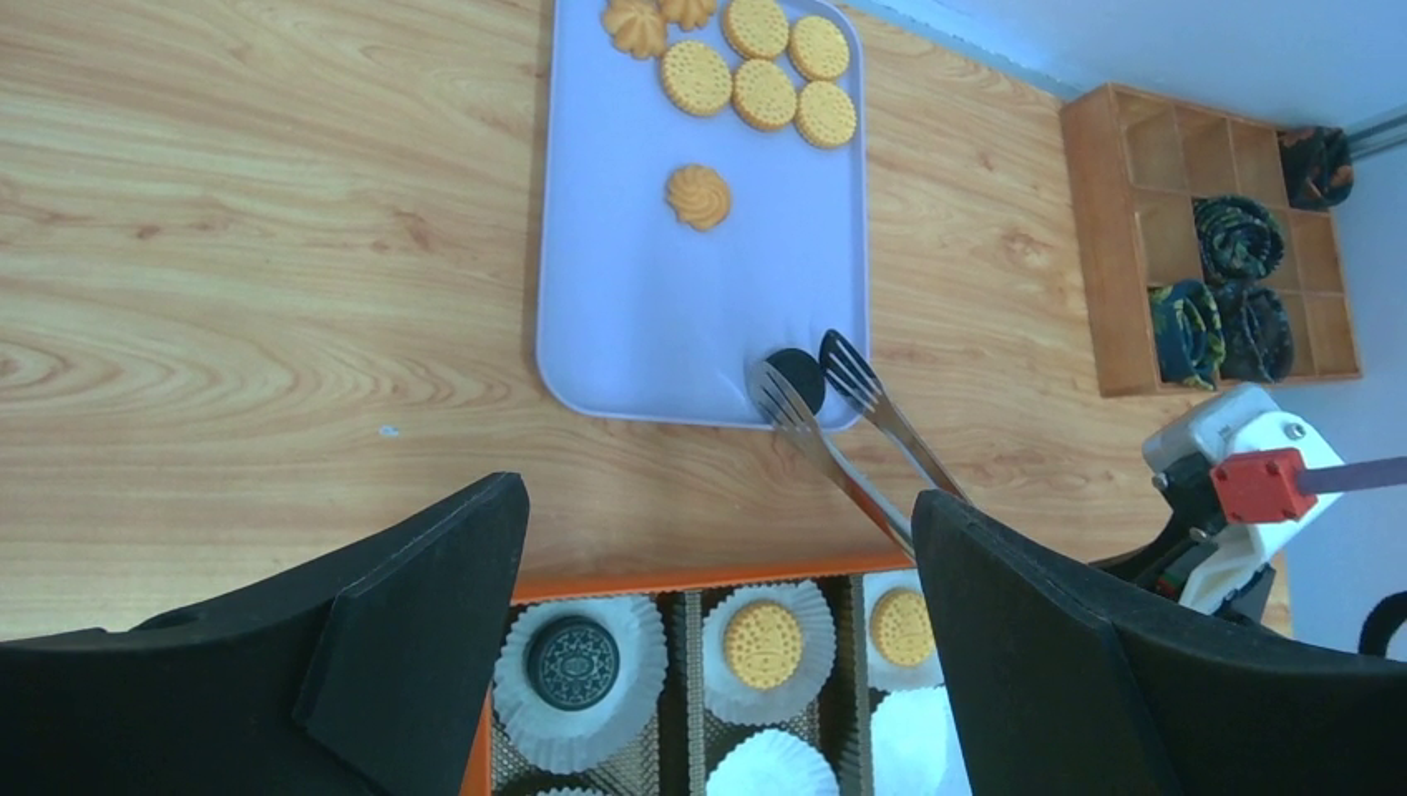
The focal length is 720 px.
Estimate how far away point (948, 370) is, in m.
0.528
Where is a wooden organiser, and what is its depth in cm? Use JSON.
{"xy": [1160, 150], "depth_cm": 63.8}
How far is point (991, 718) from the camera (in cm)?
10.4
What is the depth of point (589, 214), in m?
0.414
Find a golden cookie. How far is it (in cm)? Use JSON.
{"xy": [764, 629], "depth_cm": 41.4}
